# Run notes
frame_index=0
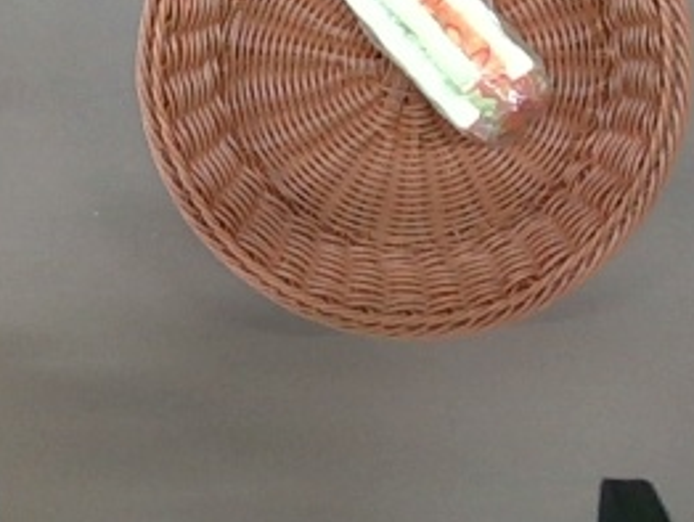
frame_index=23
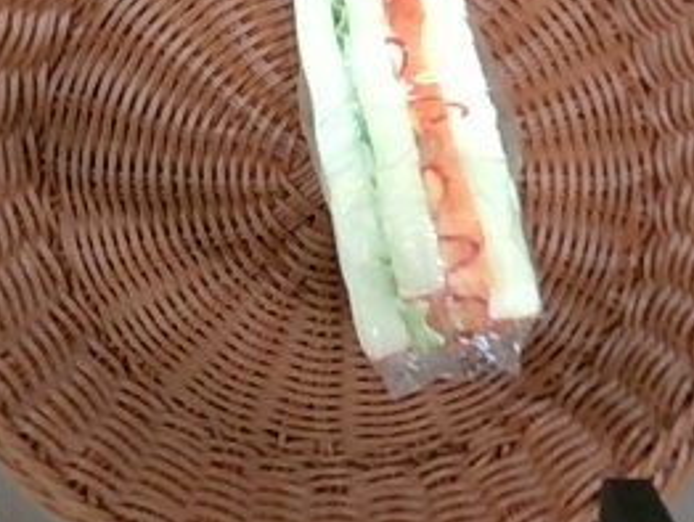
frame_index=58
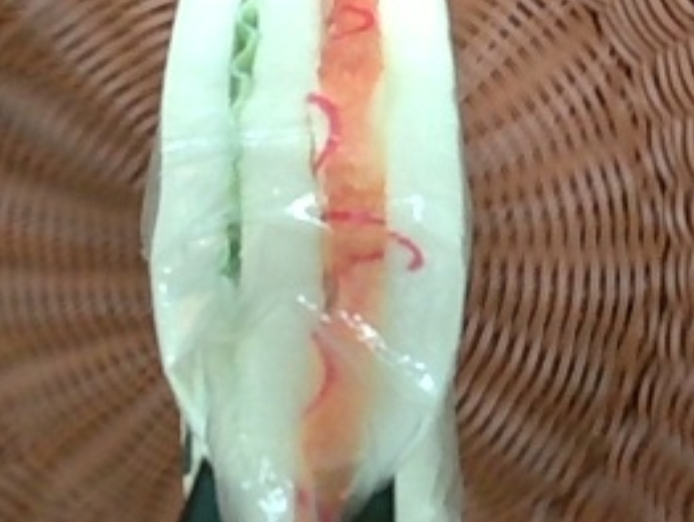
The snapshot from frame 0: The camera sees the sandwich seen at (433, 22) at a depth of 480 mm.
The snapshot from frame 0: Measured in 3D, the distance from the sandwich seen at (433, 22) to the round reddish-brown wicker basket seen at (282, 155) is 148 mm.
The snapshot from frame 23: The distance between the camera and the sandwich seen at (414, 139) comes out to 264 mm.
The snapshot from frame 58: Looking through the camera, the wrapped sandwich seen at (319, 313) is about 140 mm away.
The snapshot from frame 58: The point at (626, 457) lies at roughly 299 mm from the camera.
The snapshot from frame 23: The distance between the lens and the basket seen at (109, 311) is 382 mm.
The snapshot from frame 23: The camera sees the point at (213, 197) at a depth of 367 mm.
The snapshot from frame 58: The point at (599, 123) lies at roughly 285 mm from the camera.
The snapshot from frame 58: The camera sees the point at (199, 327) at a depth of 140 mm.
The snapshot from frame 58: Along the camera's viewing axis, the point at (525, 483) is 311 mm out.
